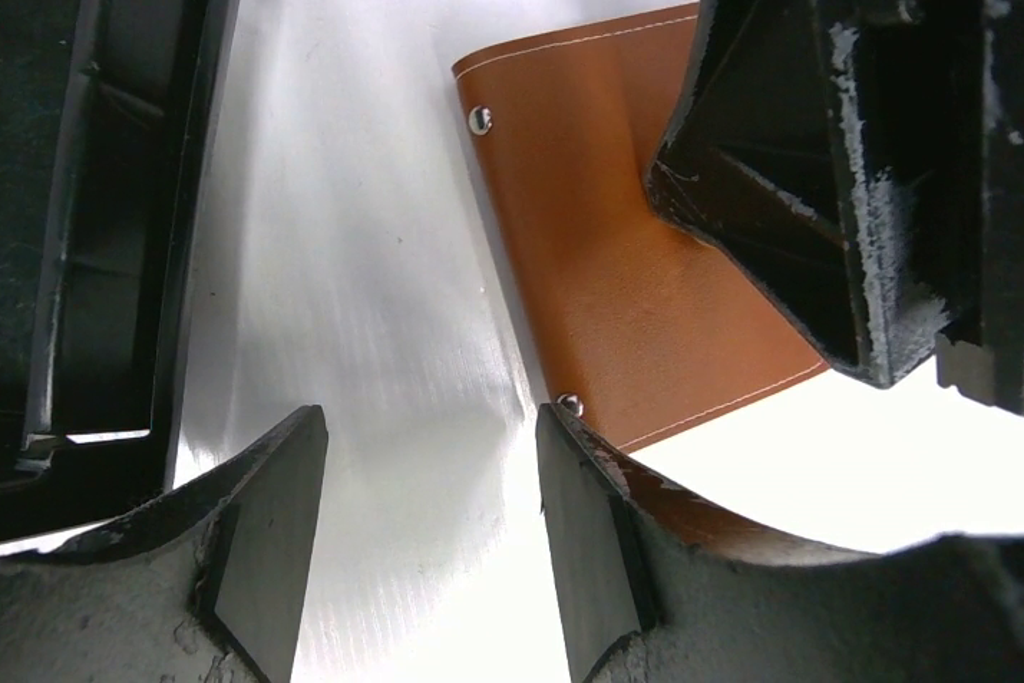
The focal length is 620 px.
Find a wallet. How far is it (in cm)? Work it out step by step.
Pixel: (667, 345)
Endpoints: (562, 30), (703, 421)
Size in the image = sqrt((703 - 562)**2 + (421 - 30)**2) = 416 px
Actual size ~ 10.3 cm
Depth = focal length * actual size / size in the image = 620 * 10.3 / 416 = 15.4 cm
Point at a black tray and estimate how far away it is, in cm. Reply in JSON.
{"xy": [16, 105], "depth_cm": 13.9}
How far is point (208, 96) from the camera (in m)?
0.121
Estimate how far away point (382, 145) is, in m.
0.155
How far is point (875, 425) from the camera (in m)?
0.184
